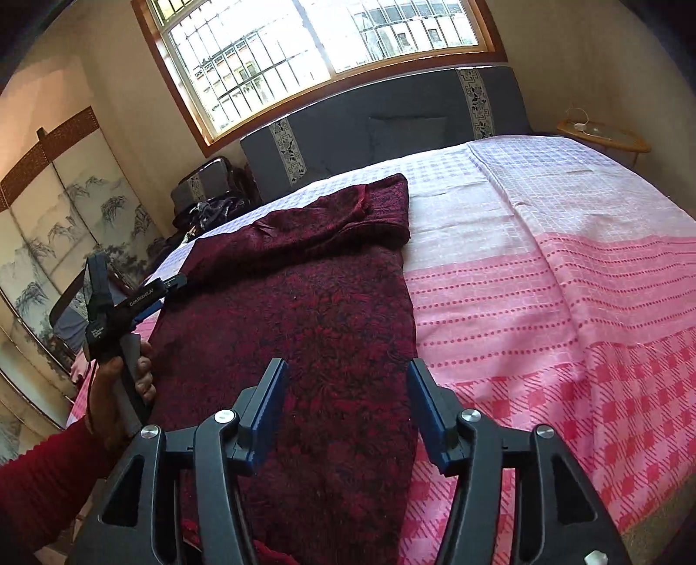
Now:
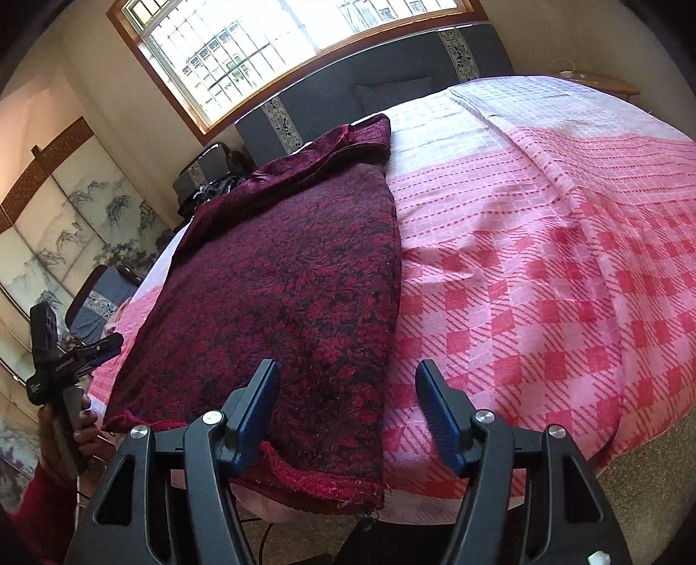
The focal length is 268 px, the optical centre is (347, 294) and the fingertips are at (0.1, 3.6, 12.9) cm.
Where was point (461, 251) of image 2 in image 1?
[478, 401]
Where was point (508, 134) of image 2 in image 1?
[537, 240]
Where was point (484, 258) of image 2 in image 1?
[497, 409]
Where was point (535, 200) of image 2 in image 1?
[554, 336]
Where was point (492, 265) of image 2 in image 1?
[502, 420]
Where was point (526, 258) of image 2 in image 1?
[535, 418]
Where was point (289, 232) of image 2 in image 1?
[297, 324]
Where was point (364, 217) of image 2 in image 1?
[385, 340]
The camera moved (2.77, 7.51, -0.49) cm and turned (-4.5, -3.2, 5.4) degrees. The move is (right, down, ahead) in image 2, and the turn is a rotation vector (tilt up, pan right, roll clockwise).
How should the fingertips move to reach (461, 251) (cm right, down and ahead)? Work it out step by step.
Same point in image 1: (478, 401)
Lens distortion: too large to triangulate
Estimated depth ≈ 15.7 cm
Right of the camera ≈ 7.3 cm
Down from the camera ≈ -2.8 cm
Offset = (right, down, depth) - fingertips = (7.3, -2.8, 15.7) - (0.1, 3.6, 12.9) = (7.2, -6.4, 2.8) cm
Is that point where the fingertips would close? no
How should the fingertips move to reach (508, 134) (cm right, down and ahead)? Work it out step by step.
Same point in image 1: (537, 240)
Lens distortion: too large to triangulate
Estimated depth ≈ 19.7 cm
Right of the camera ≈ 16.2 cm
Down from the camera ≈ -16.2 cm
Offset = (right, down, depth) - fingertips = (16.2, -16.2, 19.7) - (0.1, 3.6, 12.9) = (16.1, -19.8, 6.8) cm
Is that point where the fingertips would close? no
